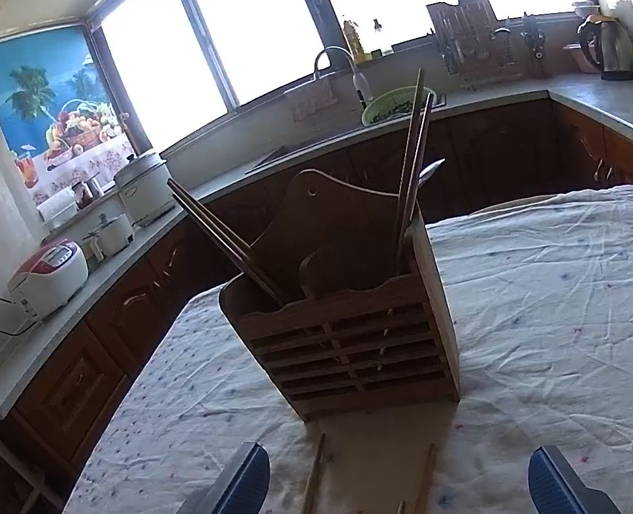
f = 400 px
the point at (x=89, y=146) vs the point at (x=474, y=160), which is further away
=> the point at (x=89, y=146)
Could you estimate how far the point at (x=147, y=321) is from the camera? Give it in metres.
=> about 1.32 m
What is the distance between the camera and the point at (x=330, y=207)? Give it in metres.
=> about 0.30 m
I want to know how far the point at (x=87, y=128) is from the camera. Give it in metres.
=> about 2.01 m
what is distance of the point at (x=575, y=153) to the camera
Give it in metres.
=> about 0.97 m
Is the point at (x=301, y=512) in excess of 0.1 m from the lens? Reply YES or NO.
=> YES
